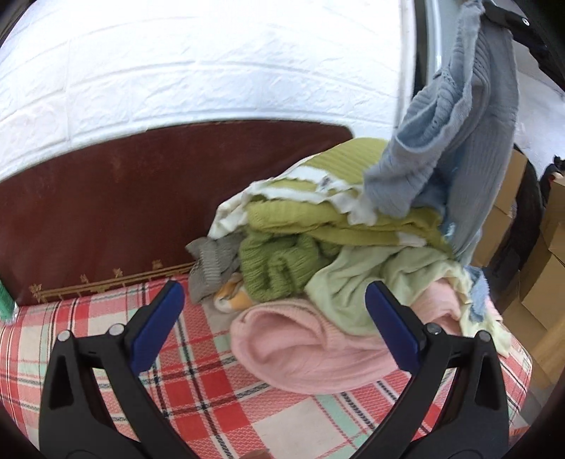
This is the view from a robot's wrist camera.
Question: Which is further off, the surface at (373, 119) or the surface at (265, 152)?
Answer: surface at (373, 119)

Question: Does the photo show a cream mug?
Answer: No.

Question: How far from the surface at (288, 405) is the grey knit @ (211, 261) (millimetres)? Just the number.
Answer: 199

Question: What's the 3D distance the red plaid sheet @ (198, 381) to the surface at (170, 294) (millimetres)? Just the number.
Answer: 196

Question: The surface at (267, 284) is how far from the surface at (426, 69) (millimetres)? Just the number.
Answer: 763

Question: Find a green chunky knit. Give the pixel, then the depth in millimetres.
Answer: (278, 265), 248 millimeters

